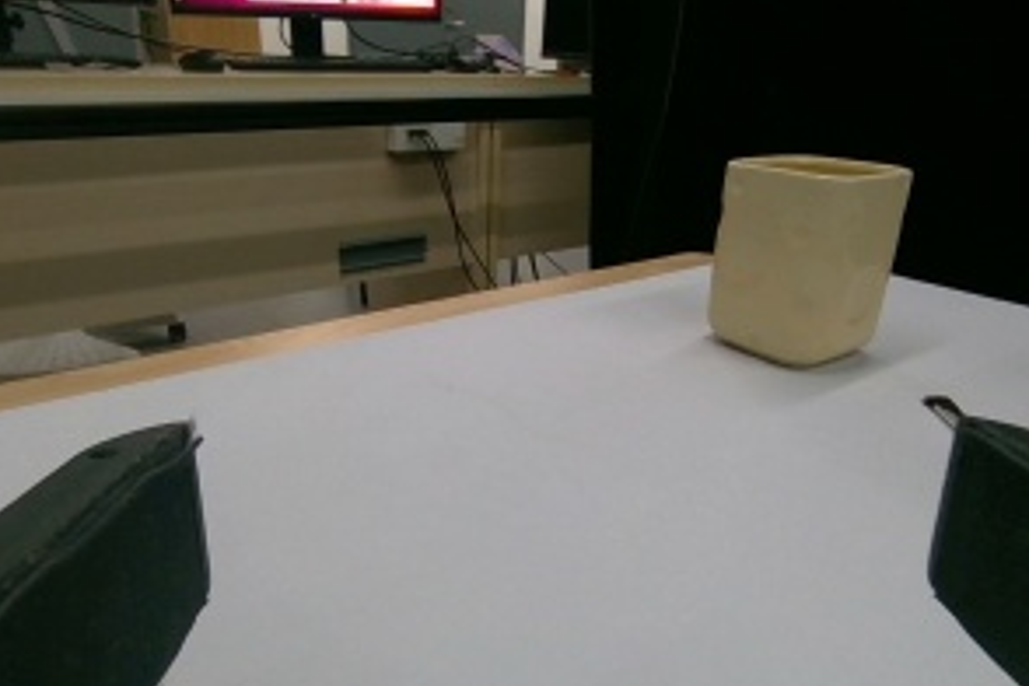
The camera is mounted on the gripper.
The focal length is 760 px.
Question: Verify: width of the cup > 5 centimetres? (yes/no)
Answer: Yes

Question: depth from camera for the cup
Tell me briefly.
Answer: The camera sees the cup at a depth of 39.9 centimetres.

